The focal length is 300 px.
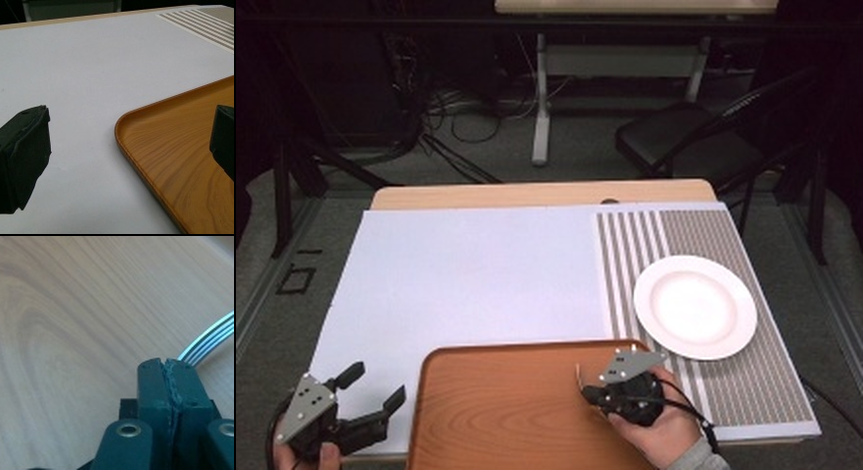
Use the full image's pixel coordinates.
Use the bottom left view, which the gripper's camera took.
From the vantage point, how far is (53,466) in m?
0.125

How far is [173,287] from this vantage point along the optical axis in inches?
6.36

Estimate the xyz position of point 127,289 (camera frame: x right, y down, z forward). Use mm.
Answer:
(6, -35, 165)

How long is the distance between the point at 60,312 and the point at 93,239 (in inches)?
2.28

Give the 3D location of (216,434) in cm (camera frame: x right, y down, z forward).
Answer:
(2.3, 1.9, 6.7)

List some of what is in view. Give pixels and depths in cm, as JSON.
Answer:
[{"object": "thin silver metal fork", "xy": [214, 332], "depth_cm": 11.8}]

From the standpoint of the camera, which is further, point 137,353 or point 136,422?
point 137,353

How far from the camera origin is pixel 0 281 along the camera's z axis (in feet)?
0.597

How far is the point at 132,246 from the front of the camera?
18.2 cm

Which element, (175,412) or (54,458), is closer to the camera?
(175,412)

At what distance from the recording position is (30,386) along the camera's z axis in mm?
145

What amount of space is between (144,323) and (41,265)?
77mm

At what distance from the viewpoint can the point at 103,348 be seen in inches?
5.84

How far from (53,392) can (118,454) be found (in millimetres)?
86

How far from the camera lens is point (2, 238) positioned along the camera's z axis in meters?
0.201

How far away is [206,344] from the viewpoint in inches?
4.87

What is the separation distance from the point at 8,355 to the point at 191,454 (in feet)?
0.370

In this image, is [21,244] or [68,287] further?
[21,244]
